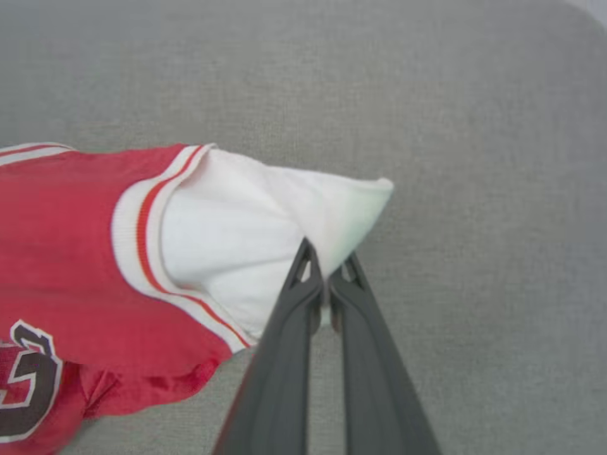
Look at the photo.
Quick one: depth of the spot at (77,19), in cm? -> 29.4 cm
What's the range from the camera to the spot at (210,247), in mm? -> 121 mm
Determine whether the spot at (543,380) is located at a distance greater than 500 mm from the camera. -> No
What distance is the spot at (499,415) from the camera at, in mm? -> 193 mm
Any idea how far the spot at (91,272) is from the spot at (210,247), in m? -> 0.066 m
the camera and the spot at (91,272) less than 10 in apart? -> Yes
